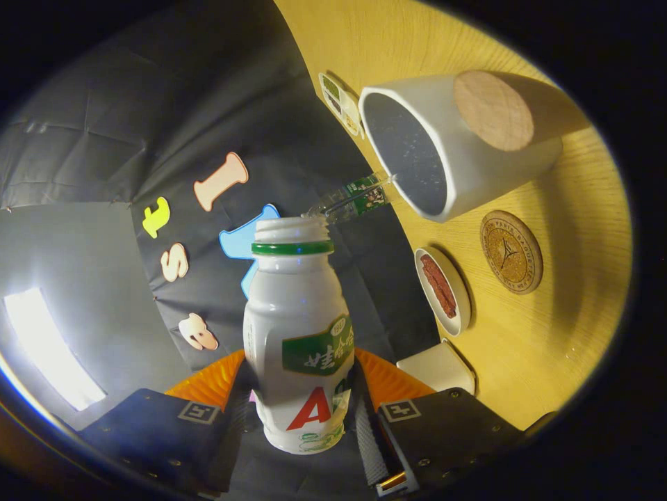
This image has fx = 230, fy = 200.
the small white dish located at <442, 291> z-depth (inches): 13.6
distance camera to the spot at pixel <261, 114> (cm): 76.0
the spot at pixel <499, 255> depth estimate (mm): 163
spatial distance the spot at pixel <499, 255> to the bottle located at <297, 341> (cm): 18.4
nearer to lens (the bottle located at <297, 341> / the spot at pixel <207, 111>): bottle located at <297, 341>
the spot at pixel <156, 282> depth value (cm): 100.4
